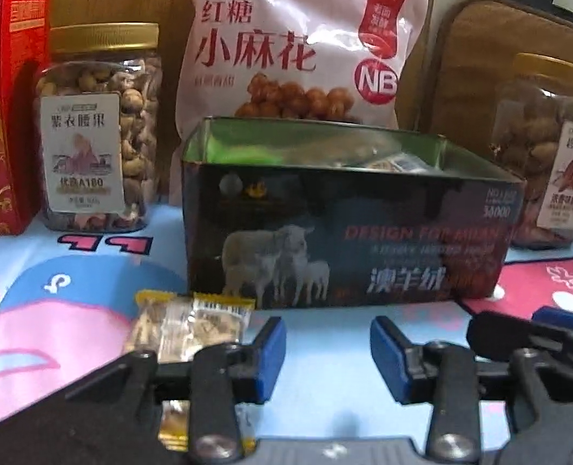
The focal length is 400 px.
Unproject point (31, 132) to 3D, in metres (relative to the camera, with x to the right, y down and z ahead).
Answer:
(-0.212, -0.080, 0.275)

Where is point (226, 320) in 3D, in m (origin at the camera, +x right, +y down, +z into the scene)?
(-0.028, 0.041, 0.183)

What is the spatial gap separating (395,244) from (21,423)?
0.197 m

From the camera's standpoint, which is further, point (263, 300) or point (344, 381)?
point (263, 300)

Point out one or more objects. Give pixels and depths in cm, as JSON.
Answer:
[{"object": "pink snack bag", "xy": [292, 40], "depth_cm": 29.7}, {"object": "pecan jar", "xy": [551, 153], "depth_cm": 27.8}, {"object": "dark open tin box", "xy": [346, 233], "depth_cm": 21.1}, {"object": "cashew jar", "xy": [100, 131], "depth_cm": 25.3}]

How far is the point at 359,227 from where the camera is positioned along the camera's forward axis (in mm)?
210

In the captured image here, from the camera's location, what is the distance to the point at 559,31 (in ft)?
1.199

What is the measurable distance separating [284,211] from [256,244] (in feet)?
0.075

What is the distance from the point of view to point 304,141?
314 millimetres

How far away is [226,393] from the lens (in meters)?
0.081

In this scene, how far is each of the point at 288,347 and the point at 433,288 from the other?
10.0 centimetres

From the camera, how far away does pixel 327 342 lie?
205mm

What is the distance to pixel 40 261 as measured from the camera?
24.1 cm

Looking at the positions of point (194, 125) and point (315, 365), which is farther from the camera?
point (194, 125)

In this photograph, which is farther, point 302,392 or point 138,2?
point 138,2

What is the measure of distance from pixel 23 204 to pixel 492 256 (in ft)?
1.143

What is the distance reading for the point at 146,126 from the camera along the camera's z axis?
281 mm

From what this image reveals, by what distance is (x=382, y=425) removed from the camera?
158mm
